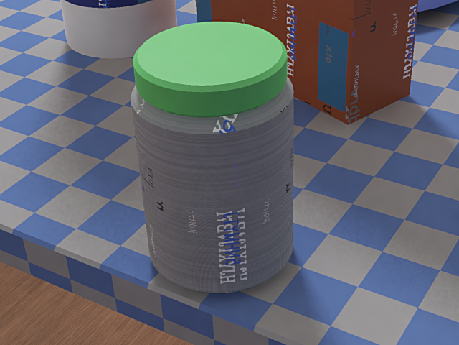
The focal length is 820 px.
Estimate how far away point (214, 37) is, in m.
0.370
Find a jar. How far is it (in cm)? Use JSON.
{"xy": [215, 154], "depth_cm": 34.5}
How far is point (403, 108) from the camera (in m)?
0.536
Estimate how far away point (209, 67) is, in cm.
34.5
